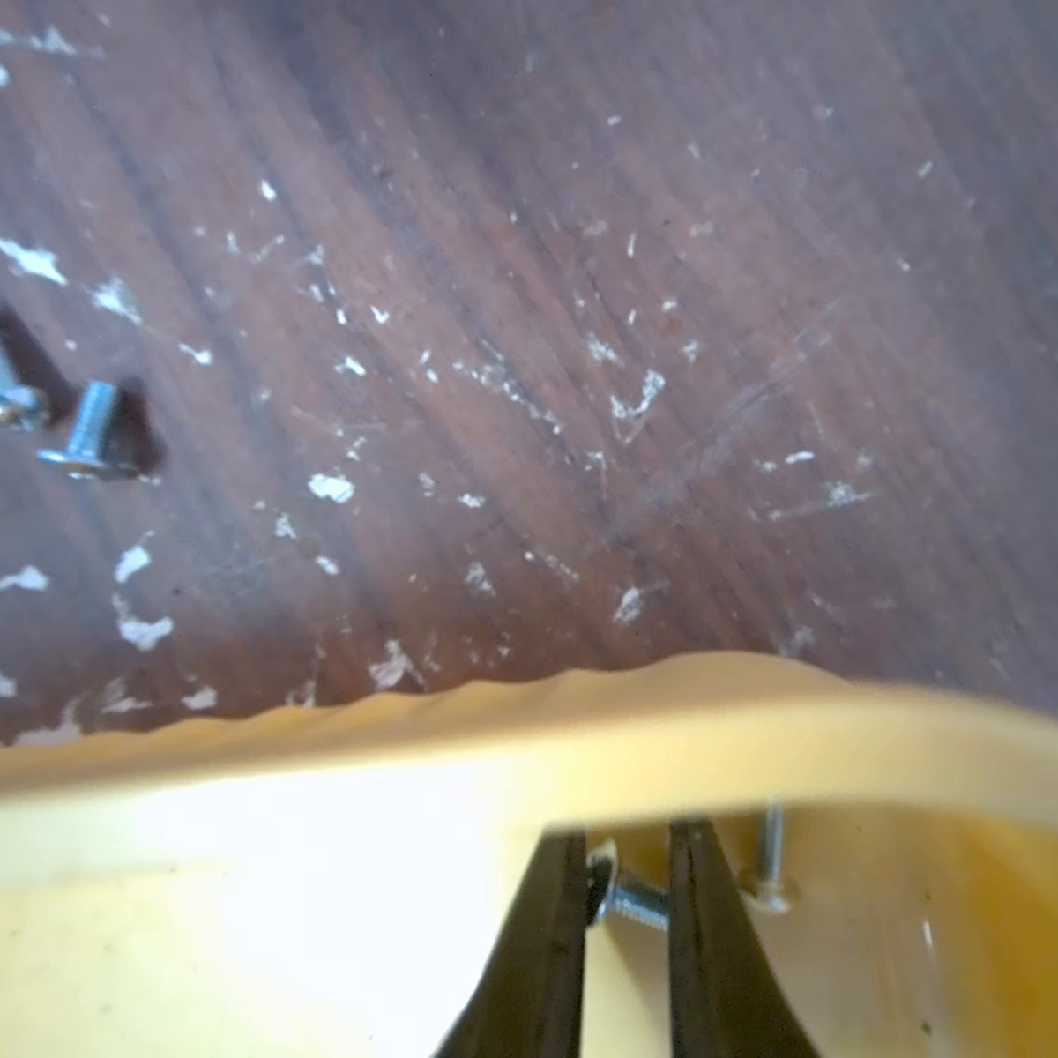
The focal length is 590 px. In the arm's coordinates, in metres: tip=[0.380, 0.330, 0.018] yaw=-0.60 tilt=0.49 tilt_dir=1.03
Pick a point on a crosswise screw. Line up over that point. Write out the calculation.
Crosswise screw: pixel (630, 900)
Going straight down, the gripper lands at: (617, 843)
Gap right in the image ~ 0.003 m
Gap up in the image ~ -0.008 m
Image right, in the arm's axes = (cos(yaw), sin(yaw)) = (cos(-0.60), sin(-0.60)) = (0.825, -0.565)
Image up, in the arm's axes = (-sin(yaw), cos(yaw)) = (0.565, 0.825)
Move = gap right * image right + gap up * image up = 0.003 * (0.825, -0.565) + (-0.008) * (0.565, 0.825) = (-0.002, -0.008) m
Target = tip + move = (0.380, 0.330) + (-0.002, -0.008) = (0.378, 0.322) m
Distance to move = sqrt((-0.002)**2 + (-0.008)**2) = 0.008 m
Lined up before the move (within 0.02 m)? 0.008 < 0.02, so yes
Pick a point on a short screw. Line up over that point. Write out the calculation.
Short screw: pixel (90, 439)
Going straight down, the gripper lands at: (617, 843)
Gap right in the image ~ -0.086 m
Gap up in the image ~ 0.062 m
Image right, in the arm's axes = (cos(yaw), sin(yaw)) = (cos(-0.60), sin(-0.60)) = (0.825, -0.565)
Image up, in the arm's axes = (-sin(yaw), cos(yaw)) = (0.565, 0.825)
Move = gap right * image right + gap up * image up = -0.086 * (0.825, -0.565) + 0.062 * (0.565, 0.825) = (-0.036, 0.100) m
Target = tip + move = (0.380, 0.330) + (-0.036, 0.100) = (0.344, 0.430) m
Distance to move = sqrt((-0.036)**2 + 0.100**2) = 0.106 m
Lined up before the move (within 0.02 m)? 0.106 >= 0.02, so no
